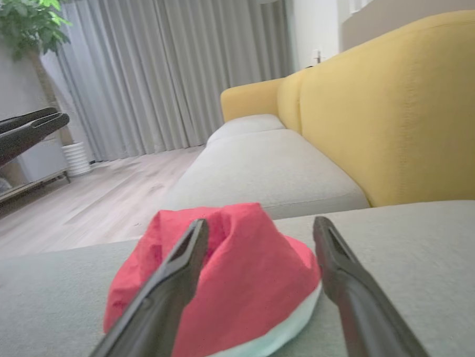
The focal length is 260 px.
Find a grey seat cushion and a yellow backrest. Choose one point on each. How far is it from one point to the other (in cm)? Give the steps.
Grey seat cushion: pixel (262, 167), depth ≈ 77.7 cm
Yellow backrest: pixel (421, 103), depth ≈ 48.2 cm
Difference across the image ≈ 30.2 cm
Depth difference = 77.7 - 48.2 = 29.5 cm
Distance = sqrt(difference across the image^2 + depth difference^2) = sqrt(30.2^2 + 29.5^2) = 42.2 cm
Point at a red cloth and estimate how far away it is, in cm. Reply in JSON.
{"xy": [259, 274], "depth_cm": 19.6}
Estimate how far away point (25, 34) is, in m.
2.454
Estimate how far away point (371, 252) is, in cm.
31.5
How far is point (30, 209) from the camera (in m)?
2.107
